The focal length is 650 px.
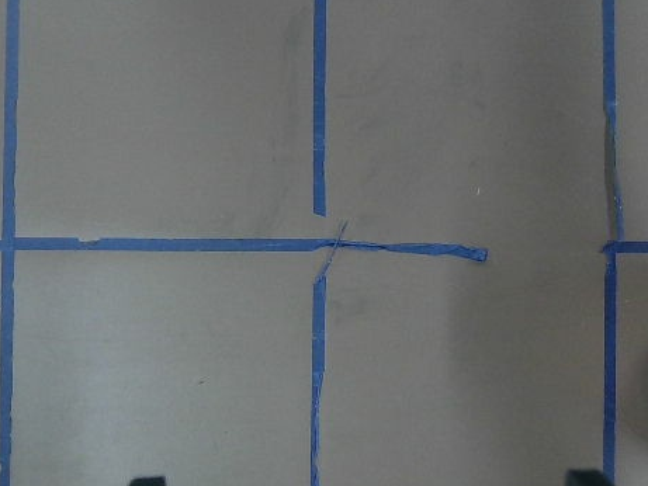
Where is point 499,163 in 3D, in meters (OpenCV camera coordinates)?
(0.142, -0.064, 0.530)

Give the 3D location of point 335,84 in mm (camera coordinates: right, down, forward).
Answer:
(9, -126, 523)

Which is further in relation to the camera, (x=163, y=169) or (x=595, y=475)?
(x=163, y=169)

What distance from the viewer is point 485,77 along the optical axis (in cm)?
53.1

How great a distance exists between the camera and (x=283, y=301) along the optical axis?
0.518 m

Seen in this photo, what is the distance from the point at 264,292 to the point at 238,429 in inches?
4.33

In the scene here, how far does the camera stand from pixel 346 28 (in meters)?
0.525

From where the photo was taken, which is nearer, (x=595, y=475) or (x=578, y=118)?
(x=595, y=475)

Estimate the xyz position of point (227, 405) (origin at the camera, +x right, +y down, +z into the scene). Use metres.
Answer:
(-0.077, 0.129, 0.513)

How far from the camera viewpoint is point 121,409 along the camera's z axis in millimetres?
508

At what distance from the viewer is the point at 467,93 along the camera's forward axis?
20.85 inches

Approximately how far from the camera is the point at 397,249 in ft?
1.719

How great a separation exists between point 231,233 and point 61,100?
169 mm

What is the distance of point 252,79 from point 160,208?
0.412 feet

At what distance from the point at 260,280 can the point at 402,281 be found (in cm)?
11.3

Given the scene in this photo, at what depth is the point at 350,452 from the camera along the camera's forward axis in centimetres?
51.8

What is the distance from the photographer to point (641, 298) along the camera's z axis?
0.535 metres

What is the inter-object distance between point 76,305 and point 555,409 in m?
0.392

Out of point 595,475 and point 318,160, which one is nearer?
point 595,475

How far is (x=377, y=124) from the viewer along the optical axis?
52.5cm

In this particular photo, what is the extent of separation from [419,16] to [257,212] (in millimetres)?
205
